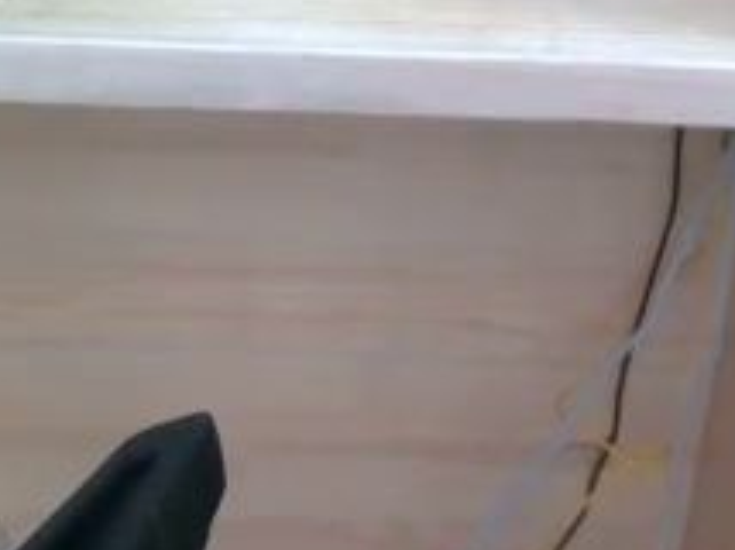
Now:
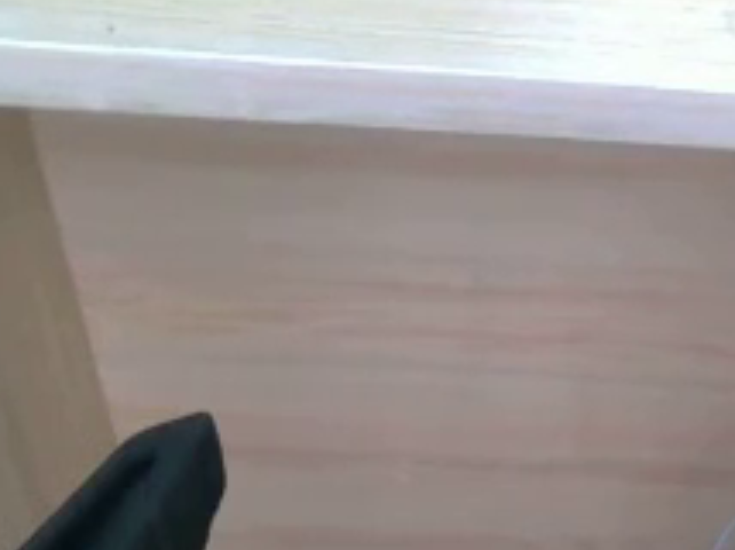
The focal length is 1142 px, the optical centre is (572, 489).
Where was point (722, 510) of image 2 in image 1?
[531, 489]
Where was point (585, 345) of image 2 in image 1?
[355, 323]
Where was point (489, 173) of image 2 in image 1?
[220, 150]
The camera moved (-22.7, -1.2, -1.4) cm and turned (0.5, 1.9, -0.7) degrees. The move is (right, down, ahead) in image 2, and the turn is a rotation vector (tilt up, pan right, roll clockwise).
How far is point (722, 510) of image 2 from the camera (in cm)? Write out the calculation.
In image 1: (531, 489)
Lens distortion: small
With the camera's turn undone = (531, 489) rotated by (-0.5, -1.9, 0.7) degrees = (493, 498)
Parallax in x = 493 − 722 = -229 px
Pixels from centre = 493 − 572 = -79 px
Depth = (focal length × move right − pixels from centre × move ahead) / parallax = (1142 × (-22.7) − (-79) × (-1.4)) / (-229) = (-25923.4 − 110.6) / (-229) = -26034 / (-229) = 113.7 cm
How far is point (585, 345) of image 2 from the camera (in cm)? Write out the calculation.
In image 1: (355, 323)
Lens distortion: small
With the camera's turn undone = (355, 323) rotated by (-0.5, -1.9, 0.7) degrees = (318, 329)
Parallax in x = 318 − 585 = -267 px
Pixels from centre = 318 − 572 = -254 px
Depth = (focal length × move right − pixels from centre × move ahead) / parallax = (1142 × (-22.7) − (-254) × (-1.4)) / (-267) = (-25923.4 − 355.6) / (-267) = -26279 / (-267) = 98.4 cm
